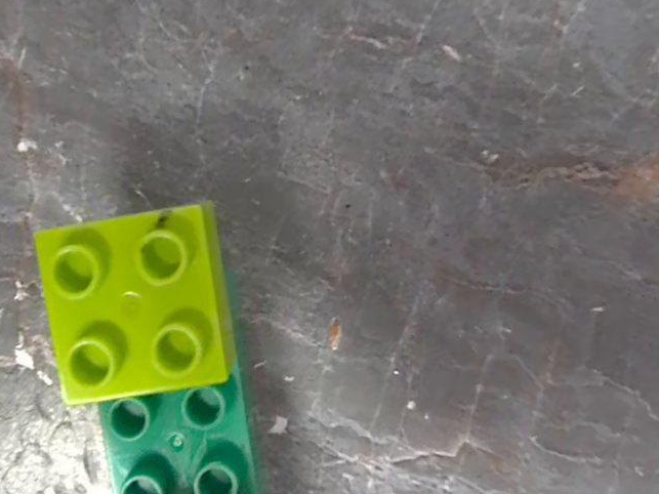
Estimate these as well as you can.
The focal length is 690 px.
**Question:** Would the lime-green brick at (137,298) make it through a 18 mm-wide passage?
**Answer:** No

